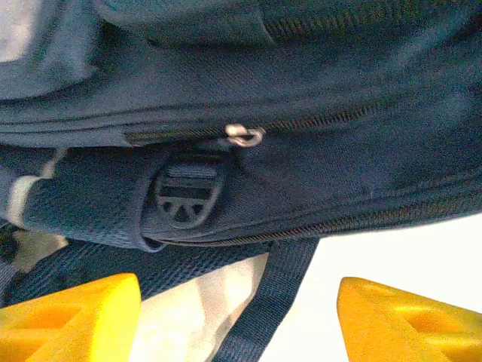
For the tool tip to get to the bag at (236, 169), move it 0.00 m left, 0.02 m up and 0.05 m forward.
From the wrist cam's viewpoint, getting the tool on the metal zip puller at (243, 137) means going up.
The alignment correction needed for the strap at (245, 343) in the gripper's own frame is 0.00 m right and 0.10 m down.
The approach depth from the fingertips to the strap at (245, 343) is about 0.05 m.
